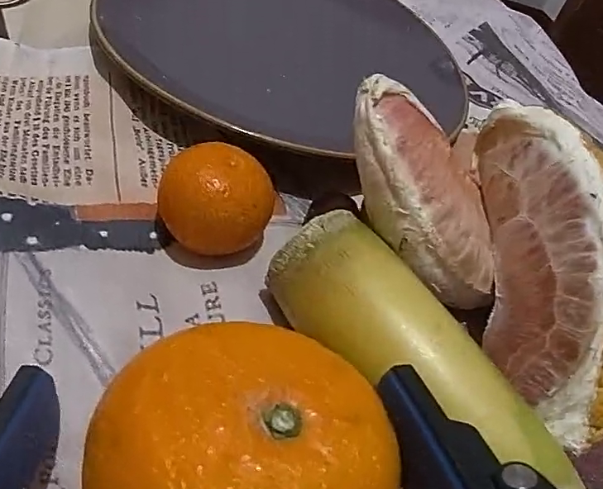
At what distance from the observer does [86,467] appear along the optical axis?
0.08 meters

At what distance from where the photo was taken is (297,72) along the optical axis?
241mm

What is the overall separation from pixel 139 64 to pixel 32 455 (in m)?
0.16

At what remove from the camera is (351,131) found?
21.9cm

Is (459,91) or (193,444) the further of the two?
(459,91)

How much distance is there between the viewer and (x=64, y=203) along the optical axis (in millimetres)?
154

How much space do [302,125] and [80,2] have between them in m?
0.14

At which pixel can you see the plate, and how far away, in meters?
[185,97], 0.187 meters

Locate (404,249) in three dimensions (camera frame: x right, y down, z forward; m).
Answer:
(0.031, 0.002, 0.151)

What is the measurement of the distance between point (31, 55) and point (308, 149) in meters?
0.13

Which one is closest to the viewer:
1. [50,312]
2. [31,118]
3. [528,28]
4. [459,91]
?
[50,312]

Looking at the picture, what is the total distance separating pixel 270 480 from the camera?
7.6 centimetres

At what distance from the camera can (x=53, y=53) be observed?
0.20 m

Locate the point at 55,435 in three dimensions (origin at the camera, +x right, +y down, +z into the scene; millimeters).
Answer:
(-56, 45, 103)

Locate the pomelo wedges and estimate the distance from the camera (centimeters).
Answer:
[541,270], 14.7 centimeters

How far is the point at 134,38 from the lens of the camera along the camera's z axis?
20.8 centimetres

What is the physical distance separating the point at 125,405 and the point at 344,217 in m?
0.09

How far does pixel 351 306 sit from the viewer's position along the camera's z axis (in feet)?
0.45

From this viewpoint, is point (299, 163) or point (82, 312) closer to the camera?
point (82, 312)
